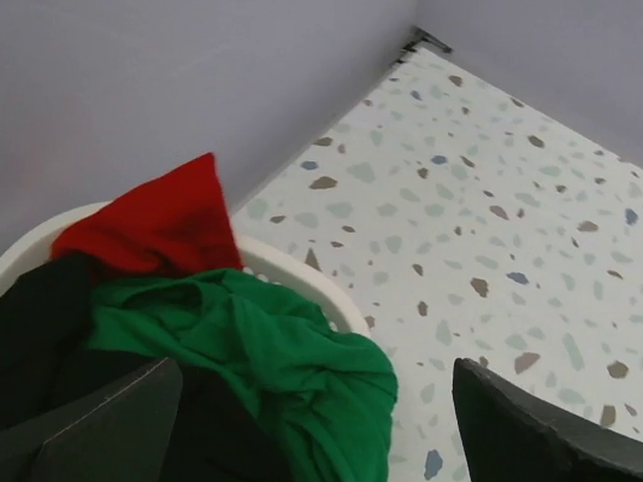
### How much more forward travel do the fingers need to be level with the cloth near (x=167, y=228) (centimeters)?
13.5 cm

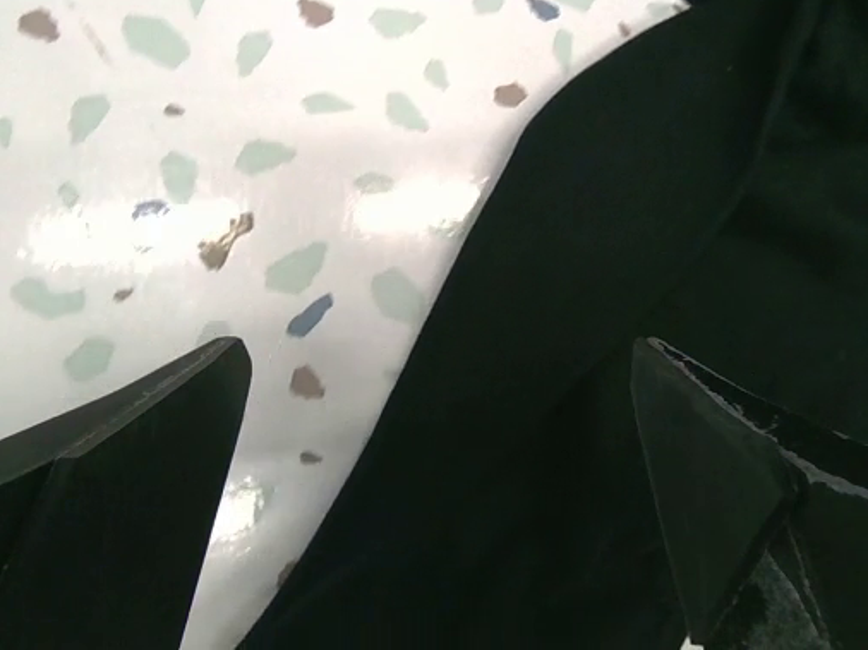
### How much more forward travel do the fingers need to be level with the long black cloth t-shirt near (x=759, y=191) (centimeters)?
7.0 cm

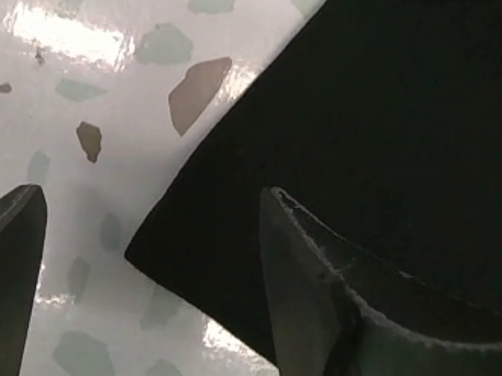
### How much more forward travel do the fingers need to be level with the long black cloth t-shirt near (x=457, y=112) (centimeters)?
3.8 cm

